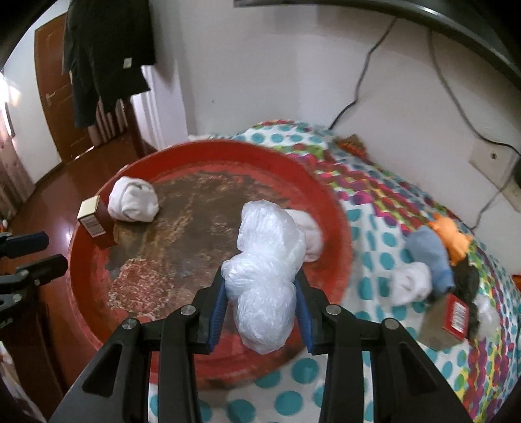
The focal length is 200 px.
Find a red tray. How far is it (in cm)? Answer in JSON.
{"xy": [243, 172], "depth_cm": 30.2}
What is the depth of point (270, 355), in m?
0.112
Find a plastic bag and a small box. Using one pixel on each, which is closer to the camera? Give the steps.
Plastic bag: at (259, 276), depth ~ 9.7 cm
Small box: at (94, 218), depth ~ 16.1 cm
Comparison: 9.7 < 16.1
Closer: plastic bag
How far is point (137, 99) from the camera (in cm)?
117.5
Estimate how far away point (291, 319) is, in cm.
8.9
